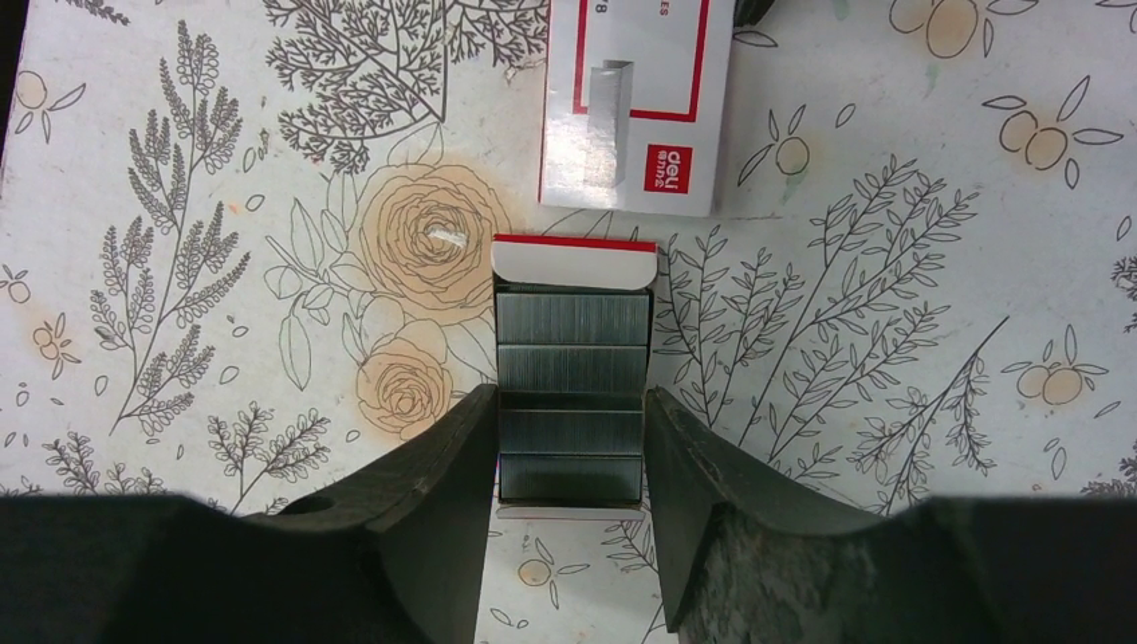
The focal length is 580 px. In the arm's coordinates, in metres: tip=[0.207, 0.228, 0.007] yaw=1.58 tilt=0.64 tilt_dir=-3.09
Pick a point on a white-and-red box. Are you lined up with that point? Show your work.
White-and-red box: at (637, 50)
Going straight down, the gripper lands at: (570, 399)
Offset right in the image ≈ 0.016 m
Offset up in the image ≈ 0.081 m
Image right, in the arm's axes = (cos(yaw), sin(yaw)) = (cos(1.58), sin(1.58)) = (-0.009, 1.000)
Image up, in the arm's axes = (-sin(yaw), cos(yaw)) = (-1.000, -0.009)
Move = offset right · image right + offset up · image up = 0.016 · (-0.009, 1.000) + 0.081 · (-1.000, -0.009) = (-0.081, 0.015) m
New position = tip + move = (0.207, 0.228) + (-0.081, 0.015) = (0.126, 0.243) m
Distance to move = √((-0.081)² + 0.015²) = 0.082 m
Lined up (within 0.02 m)? 0.082 ≥ 0.02, so no
